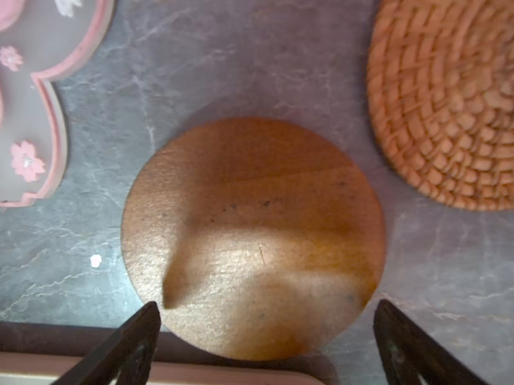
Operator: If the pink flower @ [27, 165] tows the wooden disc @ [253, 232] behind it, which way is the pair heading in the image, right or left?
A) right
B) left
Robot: B)
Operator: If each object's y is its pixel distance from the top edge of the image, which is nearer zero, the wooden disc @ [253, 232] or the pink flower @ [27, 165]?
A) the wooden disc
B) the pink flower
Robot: B)
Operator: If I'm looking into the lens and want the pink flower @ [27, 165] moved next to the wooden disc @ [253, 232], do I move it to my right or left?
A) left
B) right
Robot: A)
